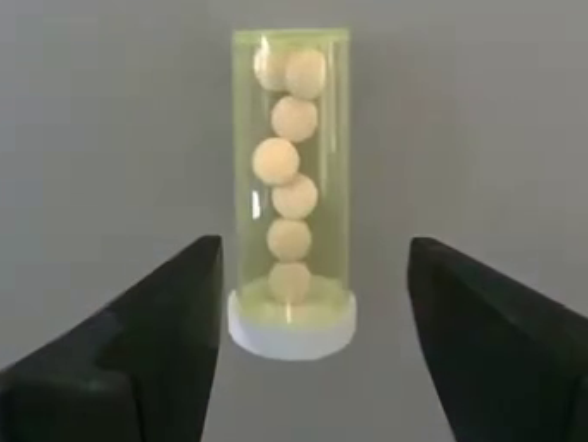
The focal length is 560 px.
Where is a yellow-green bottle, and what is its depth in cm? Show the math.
Pixel: (296, 195)
Endpoints: (292, 31), (292, 358)
Size in the image = 358 - 31 = 327 px
Actual size ≈ 6.3 cm
Distance from the camera = focal length · actual size / size in the image = 560 · 6.3 / 327 = 10.8 cm
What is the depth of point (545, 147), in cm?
12.8
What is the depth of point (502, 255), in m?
0.134
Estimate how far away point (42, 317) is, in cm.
12.9
